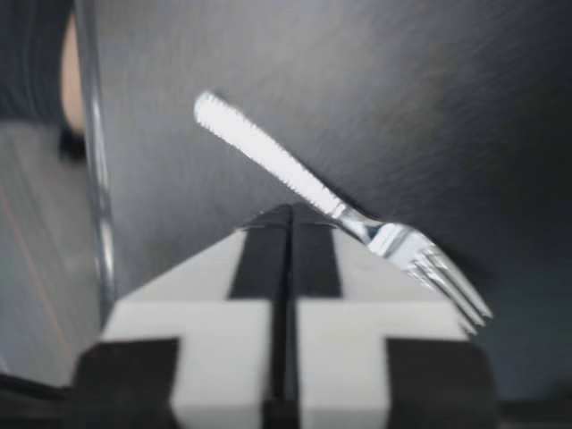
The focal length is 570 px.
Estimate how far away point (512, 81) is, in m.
0.245
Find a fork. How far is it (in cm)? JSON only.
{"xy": [396, 241], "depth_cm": 27.8}
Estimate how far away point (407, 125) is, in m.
0.268
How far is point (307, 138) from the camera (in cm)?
29.2
